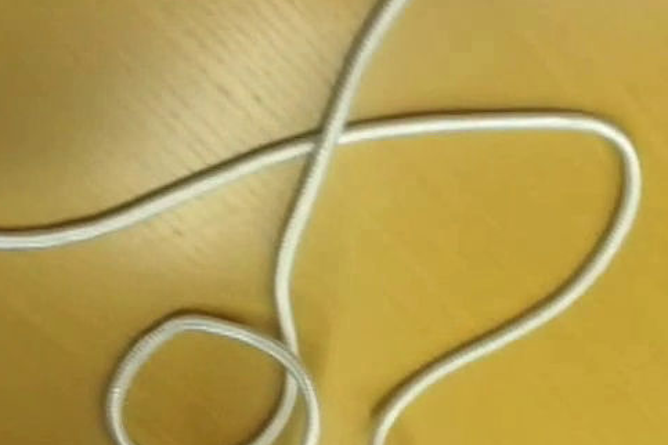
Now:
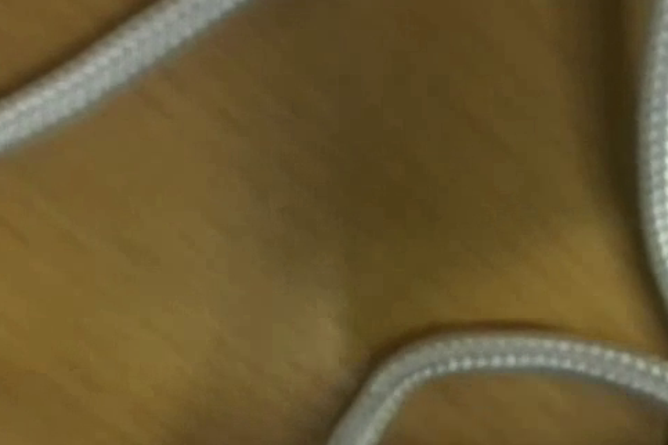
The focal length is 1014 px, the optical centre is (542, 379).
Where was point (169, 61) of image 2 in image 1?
[159, 207]
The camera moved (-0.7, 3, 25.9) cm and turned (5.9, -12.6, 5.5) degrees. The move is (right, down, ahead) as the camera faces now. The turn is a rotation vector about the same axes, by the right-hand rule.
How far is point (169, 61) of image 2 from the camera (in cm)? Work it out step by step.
Same point in image 1: (159, 207)
Lens distortion: small
With the camera's turn undone = (159, 207) rotated by (-5.9, 12.6, -5.5) degrees = (392, 344)
Shift in y = 344 − 61 = 283 px
Pixels from centre = 344 − 379 = -35 px
Depth = (focal length × move down − pixels from centre × move ahead) / shift = (1014 × 3 − (-35) × 25.9) / 283 = (3042 − (-906.5)) / 283 = 3948.5 / 283 = 14.0 cm
